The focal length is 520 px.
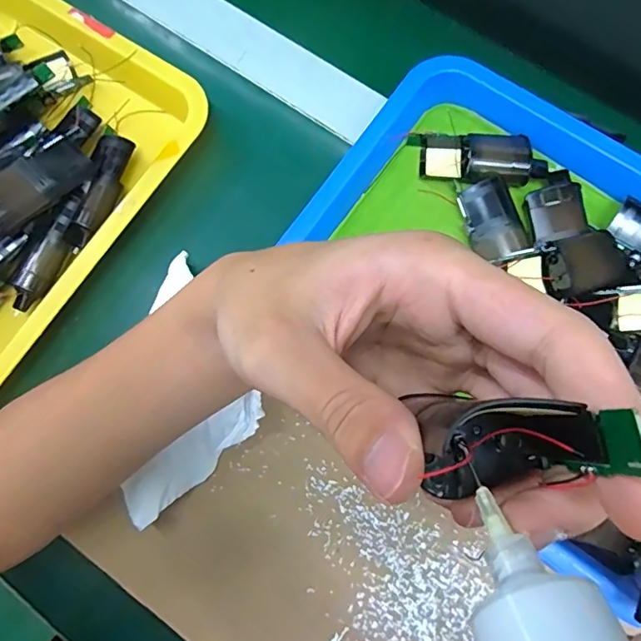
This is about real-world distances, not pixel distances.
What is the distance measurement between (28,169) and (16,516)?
228mm

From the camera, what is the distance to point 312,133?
405 mm

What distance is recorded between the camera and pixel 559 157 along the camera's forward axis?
1.254 ft

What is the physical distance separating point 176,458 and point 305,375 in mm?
228

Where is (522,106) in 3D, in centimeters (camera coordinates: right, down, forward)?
(14.8, -15.7, 37.8)

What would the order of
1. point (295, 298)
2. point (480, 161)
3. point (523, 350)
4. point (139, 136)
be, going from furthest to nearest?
point (139, 136)
point (480, 161)
point (295, 298)
point (523, 350)

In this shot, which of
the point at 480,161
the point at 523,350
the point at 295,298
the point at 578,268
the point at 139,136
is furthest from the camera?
the point at 139,136

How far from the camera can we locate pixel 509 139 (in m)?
0.377

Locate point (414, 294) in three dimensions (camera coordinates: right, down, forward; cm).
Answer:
(2.6, -0.7, 14.0)

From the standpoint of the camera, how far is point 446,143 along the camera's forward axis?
0.389m

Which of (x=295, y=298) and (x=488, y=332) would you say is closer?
(x=488, y=332)

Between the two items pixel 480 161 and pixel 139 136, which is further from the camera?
pixel 139 136

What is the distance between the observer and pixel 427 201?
0.382m

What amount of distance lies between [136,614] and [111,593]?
21 millimetres

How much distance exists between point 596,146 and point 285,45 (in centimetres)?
26.0

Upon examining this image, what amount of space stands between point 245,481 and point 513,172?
0.283 meters

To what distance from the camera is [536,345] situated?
120 millimetres

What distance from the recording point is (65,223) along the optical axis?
0.374 metres

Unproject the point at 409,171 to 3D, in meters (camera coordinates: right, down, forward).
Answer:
(0.068, -0.113, 0.390)

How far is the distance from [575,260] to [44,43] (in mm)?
465

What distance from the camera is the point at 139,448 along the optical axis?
0.264 metres

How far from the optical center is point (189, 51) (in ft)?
1.413

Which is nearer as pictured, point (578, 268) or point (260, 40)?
point (578, 268)
